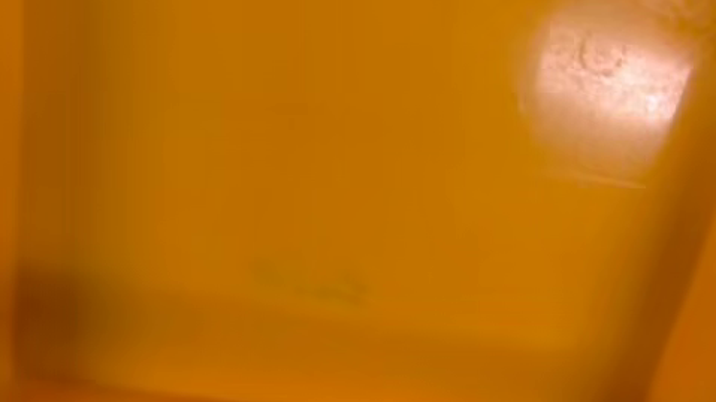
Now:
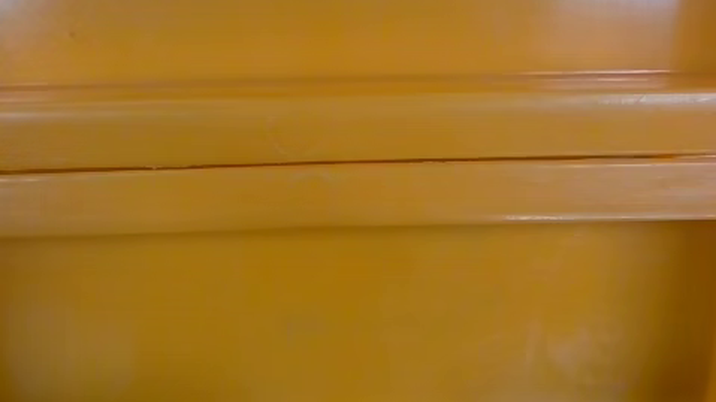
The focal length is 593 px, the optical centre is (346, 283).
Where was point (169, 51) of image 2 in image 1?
[254, 388]
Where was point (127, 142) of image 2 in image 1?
out of view
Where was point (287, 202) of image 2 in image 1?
out of view
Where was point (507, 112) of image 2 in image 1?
out of view
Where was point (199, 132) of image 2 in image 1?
out of view
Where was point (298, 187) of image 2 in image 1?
out of view
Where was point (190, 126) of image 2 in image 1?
out of view
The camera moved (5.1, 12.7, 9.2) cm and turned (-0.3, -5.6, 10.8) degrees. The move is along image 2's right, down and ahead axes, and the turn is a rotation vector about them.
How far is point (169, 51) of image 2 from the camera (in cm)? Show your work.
Same point in image 1: (254, 388)
Lens distortion: small
With the camera's turn undone = (254, 388) rotated by (0.3, 5.6, -10.8) degrees = (333, 394)
Disparity in y = 394 - 51 = 343 px
Pixels from centre = 394 - 283 = 111 px
Depth = (focal length × move down - pixels from centre × move ahead) / disparity = (593 × 12.7 - 111 × 9.2) / 343 = (7531.1 - 1021.2) / 343 = 6509.9 / 343 = 19.0 cm
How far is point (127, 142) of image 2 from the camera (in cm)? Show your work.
Same point in image 1: out of view, so can't triangulate
Estimated depth ≈ 13.6 cm
